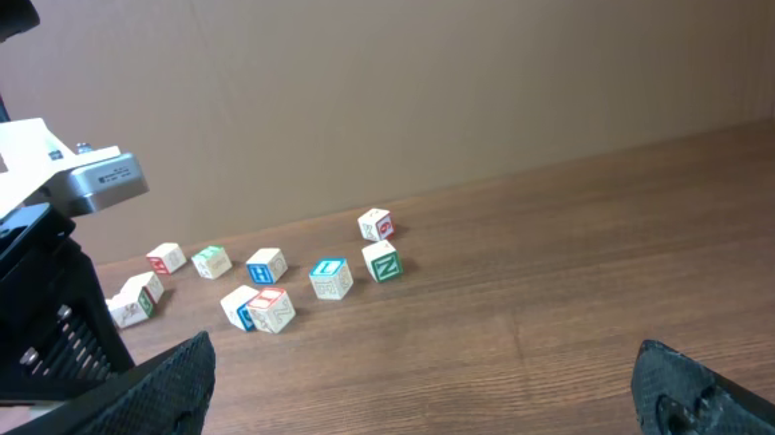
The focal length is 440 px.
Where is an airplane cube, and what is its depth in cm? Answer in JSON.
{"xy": [331, 280], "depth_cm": 43.6}
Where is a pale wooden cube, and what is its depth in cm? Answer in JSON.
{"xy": [272, 309], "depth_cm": 41.1}
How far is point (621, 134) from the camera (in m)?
0.624
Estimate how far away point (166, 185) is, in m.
0.628
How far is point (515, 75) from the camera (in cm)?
58.4
